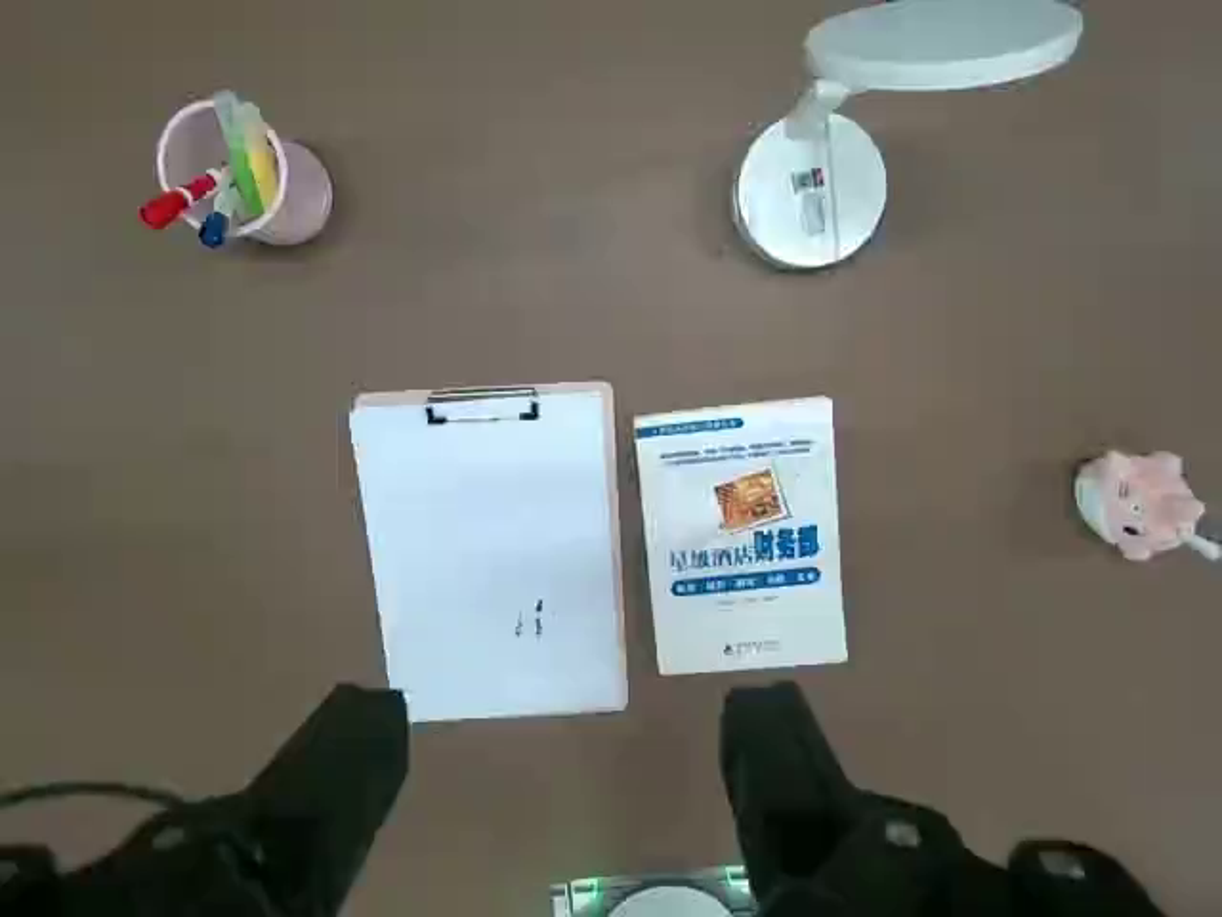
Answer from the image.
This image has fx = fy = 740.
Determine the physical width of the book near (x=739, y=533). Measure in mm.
roughly 168 mm
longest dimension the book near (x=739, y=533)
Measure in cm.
roughly 24.1 cm
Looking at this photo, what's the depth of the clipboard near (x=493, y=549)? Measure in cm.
roughly 65.8 cm
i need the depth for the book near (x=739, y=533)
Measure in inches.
roughly 25.6 in
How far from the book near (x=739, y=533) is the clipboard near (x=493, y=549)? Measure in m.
roughly 0.218 m
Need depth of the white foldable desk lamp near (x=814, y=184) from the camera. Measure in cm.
roughly 58.1 cm
